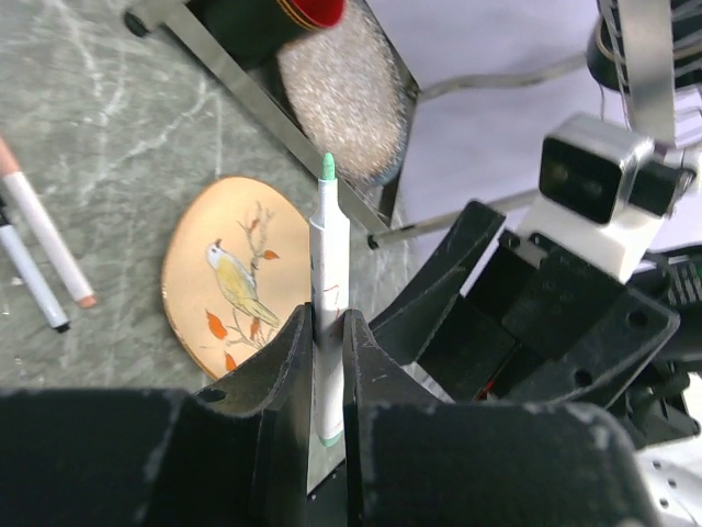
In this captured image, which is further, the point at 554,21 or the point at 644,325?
the point at 554,21

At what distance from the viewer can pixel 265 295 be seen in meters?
0.418

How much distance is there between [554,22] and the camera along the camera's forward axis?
0.640 meters

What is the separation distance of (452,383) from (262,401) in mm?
179

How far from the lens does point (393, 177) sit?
2.037ft

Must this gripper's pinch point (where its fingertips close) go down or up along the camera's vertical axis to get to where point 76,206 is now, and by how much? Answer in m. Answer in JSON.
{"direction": "up", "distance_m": 0.059}

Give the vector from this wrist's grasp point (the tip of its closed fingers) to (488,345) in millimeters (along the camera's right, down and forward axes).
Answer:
(78, 23, 72)

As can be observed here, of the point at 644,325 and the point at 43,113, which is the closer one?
the point at 644,325

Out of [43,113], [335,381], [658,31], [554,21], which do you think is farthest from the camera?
[554,21]

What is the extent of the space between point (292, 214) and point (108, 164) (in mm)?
182

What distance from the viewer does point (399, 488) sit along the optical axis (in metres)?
0.030

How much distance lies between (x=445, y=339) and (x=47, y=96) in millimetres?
311

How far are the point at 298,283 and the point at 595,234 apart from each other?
0.306 meters

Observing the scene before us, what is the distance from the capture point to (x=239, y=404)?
0.069 metres

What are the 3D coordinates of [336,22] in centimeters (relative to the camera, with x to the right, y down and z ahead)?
(-1.2, -21.6, 37.8)

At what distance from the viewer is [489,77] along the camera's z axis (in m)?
0.639

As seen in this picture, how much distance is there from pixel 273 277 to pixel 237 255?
48mm

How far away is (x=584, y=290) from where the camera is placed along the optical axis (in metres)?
0.194

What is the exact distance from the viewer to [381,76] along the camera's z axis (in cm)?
63.3

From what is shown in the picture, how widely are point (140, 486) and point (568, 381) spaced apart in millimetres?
175

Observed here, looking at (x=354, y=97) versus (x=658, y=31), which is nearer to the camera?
(x=658, y=31)

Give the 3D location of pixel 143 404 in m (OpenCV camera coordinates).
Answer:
(-0.017, 0.011, 0.034)

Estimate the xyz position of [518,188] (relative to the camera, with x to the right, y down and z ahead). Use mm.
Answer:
(276, -128, 700)

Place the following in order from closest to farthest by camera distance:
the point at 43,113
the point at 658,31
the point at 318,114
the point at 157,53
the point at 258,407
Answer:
1. the point at 258,407
2. the point at 43,113
3. the point at 658,31
4. the point at 157,53
5. the point at 318,114

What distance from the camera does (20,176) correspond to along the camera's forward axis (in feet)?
0.858

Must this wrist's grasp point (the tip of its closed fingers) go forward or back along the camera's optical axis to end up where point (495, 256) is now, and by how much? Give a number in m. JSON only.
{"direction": "forward", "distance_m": 0.083}

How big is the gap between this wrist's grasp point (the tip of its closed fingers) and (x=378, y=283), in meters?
0.480
